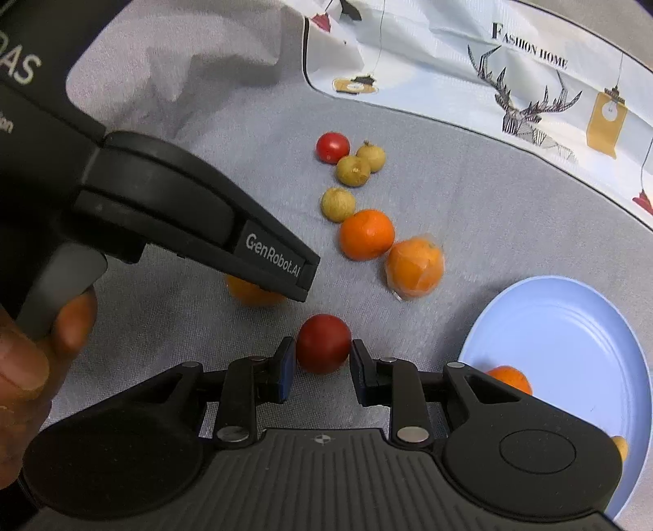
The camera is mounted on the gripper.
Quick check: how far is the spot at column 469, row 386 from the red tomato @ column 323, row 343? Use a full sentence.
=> The real-world distance between the spot at column 469, row 386 and the red tomato @ column 323, row 343 is approximately 2.8 inches.
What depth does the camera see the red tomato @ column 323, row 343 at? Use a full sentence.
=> The red tomato @ column 323, row 343 appears at a camera distance of 5.2 inches.
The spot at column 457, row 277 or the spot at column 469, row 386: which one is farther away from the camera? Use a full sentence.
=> Comparing how far the spot at column 457, row 277 and the spot at column 469, row 386 are from the camera, the farther is the spot at column 457, row 277.
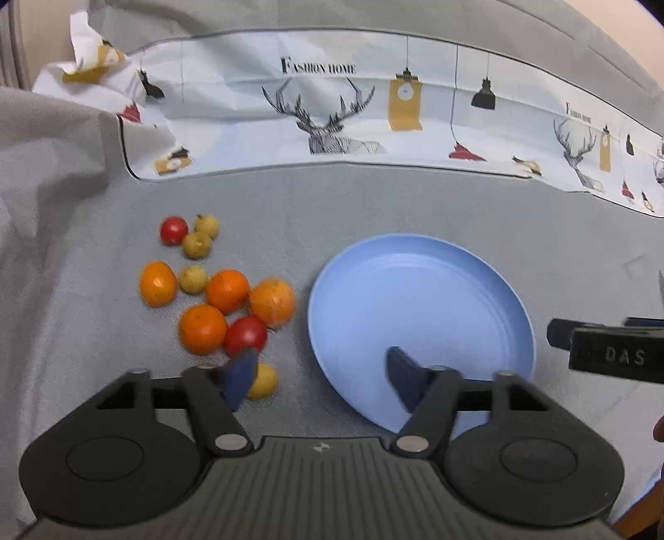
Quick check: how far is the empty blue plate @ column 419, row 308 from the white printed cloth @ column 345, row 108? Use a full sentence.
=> The real-world distance between the empty blue plate @ column 419, row 308 and the white printed cloth @ column 345, row 108 is approximately 15.1 inches.
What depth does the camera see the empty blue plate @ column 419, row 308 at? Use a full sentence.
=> The empty blue plate @ column 419, row 308 appears at a camera distance of 10.5 inches.
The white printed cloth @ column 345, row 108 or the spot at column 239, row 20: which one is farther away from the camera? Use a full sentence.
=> Comparing how far the white printed cloth @ column 345, row 108 and the spot at column 239, row 20 are from the camera, the farther is the white printed cloth @ column 345, row 108.
